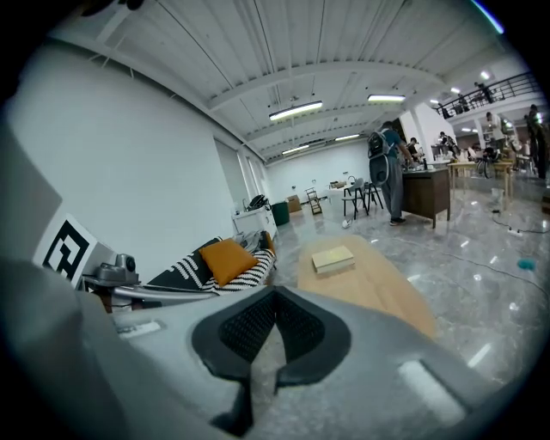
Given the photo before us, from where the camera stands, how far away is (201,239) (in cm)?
129.3

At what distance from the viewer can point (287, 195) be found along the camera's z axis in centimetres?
544.9

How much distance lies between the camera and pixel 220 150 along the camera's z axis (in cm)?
258.5

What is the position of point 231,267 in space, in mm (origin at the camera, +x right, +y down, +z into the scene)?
(-366, 366, 964)

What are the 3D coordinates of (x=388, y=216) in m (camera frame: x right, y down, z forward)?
(2.016, -0.082, 1.942)

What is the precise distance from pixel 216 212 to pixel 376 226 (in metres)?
2.463

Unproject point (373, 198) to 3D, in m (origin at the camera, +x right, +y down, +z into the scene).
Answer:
(2.356, -0.579, 2.765)

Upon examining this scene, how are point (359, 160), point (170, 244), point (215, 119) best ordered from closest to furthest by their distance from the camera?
point (170, 244) < point (215, 119) < point (359, 160)

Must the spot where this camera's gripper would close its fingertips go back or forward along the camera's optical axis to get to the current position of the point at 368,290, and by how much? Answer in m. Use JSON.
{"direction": "forward", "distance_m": 0.333}

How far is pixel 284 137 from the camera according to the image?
4.279 metres

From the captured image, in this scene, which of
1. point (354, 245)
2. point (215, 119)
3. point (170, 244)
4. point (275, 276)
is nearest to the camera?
point (354, 245)

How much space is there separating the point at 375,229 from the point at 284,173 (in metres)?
4.353

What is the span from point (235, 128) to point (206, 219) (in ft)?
8.751

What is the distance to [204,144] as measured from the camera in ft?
5.575

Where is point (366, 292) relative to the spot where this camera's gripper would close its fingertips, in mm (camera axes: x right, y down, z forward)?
(369, 238, 326)

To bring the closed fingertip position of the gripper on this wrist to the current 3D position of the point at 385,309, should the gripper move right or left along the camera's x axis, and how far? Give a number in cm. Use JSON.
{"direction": "right", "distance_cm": 38.4}

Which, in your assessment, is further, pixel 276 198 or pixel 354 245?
pixel 276 198

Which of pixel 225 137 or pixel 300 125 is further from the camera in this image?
pixel 300 125

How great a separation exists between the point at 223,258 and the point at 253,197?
9.637 ft

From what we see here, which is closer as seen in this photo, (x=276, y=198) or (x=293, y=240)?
(x=293, y=240)

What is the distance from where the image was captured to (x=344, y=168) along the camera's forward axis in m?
4.930

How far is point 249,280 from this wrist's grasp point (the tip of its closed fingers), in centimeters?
90.1

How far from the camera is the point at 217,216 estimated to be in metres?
1.701

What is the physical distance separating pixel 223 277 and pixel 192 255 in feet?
1.417

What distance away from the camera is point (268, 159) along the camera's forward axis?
17.209ft

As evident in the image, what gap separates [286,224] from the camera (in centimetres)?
369.2

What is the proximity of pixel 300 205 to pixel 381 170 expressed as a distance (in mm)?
3691
